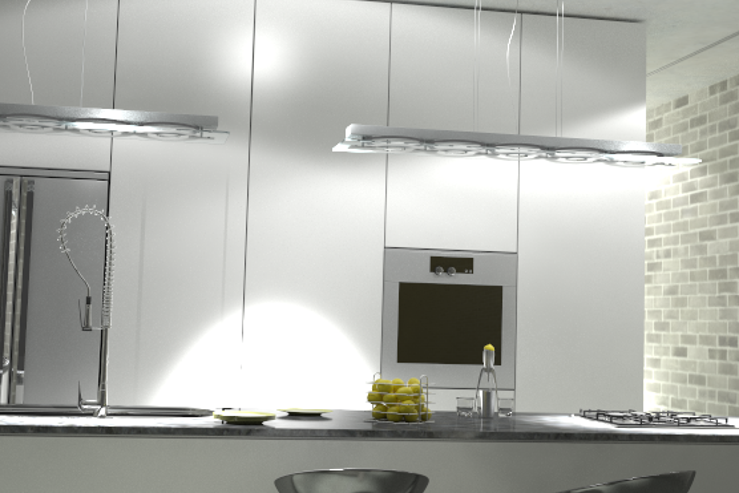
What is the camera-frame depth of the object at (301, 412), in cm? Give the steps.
Edge pixels: (277, 411), (332, 411)
True size across the line of sight ~ 20.9 cm
Apparent size = 332 - 277 = 55 px
Focal length ~ 1180 px
Depth = focal length * true size / apparent size = 1180 * 20.9 / 55 = 448.4 cm
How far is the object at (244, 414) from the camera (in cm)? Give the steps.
Edge pixels: (213, 415), (275, 414)
True size across the line of sight ~ 21.3 cm
Apparent size = sqrt((275 - 213)**2 + (415 - 414)**2) = 62 px
Depth = focal length * true size / apparent size = 1180 * 21.3 / 62 = 405.4 cm
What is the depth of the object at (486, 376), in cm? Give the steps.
Edge pixels: (491, 344), (485, 418)
True size across the line of sight ~ 29.3 cm
Apparent size = sqrt((491 - 485)**2 + (418 - 344)**2) = 74 px
Depth = focal length * true size / apparent size = 1180 * 29.3 / 74 = 467.2 cm
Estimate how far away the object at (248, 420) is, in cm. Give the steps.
Edge pixels: (215, 419), (275, 419)
True size across the line of sight ~ 20.5 cm
Apparent size = 275 - 215 = 60 px
Depth = focal length * true size / apparent size = 1180 * 20.5 / 60 = 403.2 cm
